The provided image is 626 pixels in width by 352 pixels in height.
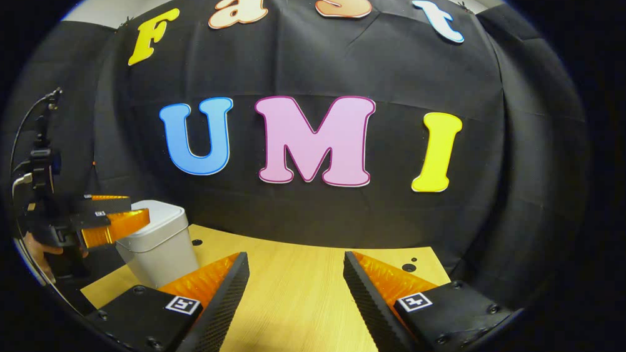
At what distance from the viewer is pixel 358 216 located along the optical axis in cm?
70.4

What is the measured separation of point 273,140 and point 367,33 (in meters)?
0.553

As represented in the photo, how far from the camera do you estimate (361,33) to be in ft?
1.668

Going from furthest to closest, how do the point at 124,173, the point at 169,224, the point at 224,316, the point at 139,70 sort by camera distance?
the point at 124,173
the point at 139,70
the point at 169,224
the point at 224,316

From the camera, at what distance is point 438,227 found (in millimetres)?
691

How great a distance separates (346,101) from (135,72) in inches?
38.47

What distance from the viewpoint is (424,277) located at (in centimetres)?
55.7

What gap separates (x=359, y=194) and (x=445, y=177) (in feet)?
1.127

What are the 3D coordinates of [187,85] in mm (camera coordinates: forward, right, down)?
(573, -458, -388)

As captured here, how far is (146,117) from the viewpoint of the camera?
0.620 meters

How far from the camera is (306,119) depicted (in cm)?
60.2

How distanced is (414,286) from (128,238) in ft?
1.668

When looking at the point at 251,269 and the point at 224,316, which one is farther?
the point at 251,269

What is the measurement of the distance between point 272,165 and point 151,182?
670 mm

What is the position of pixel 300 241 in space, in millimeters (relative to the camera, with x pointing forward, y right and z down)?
(786, -46, 307)

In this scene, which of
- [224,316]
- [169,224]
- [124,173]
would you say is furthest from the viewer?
[124,173]

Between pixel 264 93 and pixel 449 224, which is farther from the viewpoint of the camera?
pixel 449 224

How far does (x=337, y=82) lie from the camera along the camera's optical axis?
569mm

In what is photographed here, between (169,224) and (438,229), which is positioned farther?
(438,229)

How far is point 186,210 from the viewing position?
2.624ft

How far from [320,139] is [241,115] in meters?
0.284

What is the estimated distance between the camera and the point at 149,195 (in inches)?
30.44

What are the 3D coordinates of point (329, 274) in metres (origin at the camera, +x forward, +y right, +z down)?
(0.619, 0.069, 0.384)
